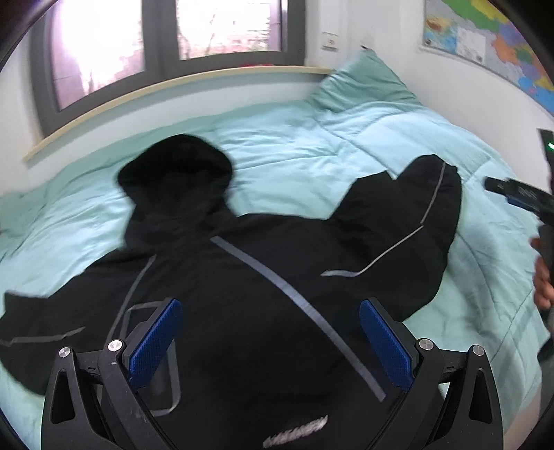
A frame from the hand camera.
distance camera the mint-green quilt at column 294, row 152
587 millimetres
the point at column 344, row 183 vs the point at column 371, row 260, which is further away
the point at column 344, row 183
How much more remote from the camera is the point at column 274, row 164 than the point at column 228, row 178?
116 millimetres
